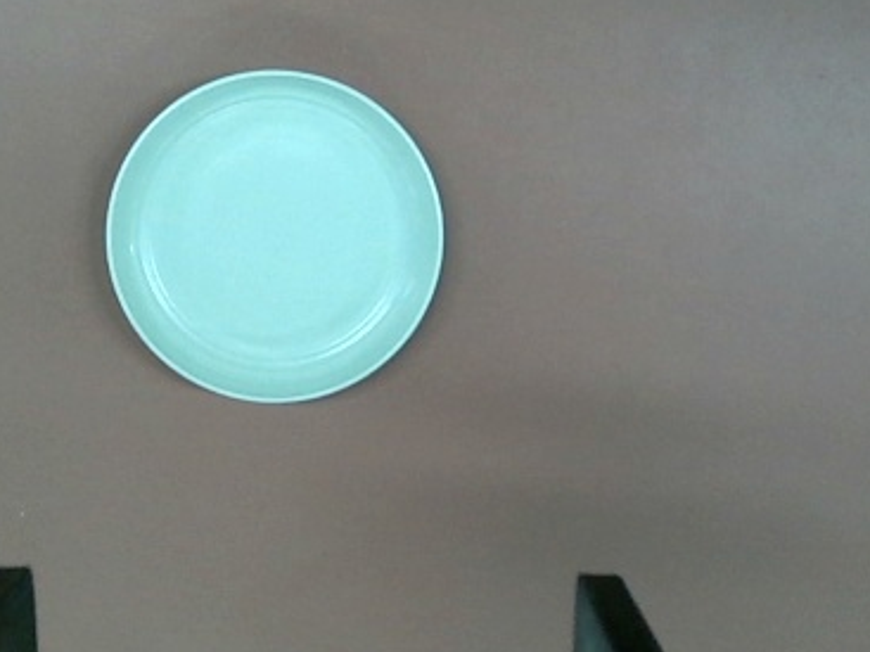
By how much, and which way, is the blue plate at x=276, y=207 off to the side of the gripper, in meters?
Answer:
0.045 meters left
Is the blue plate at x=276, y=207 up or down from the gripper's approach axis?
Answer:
Up
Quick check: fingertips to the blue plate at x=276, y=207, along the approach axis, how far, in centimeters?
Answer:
Roughly 40.7 centimeters
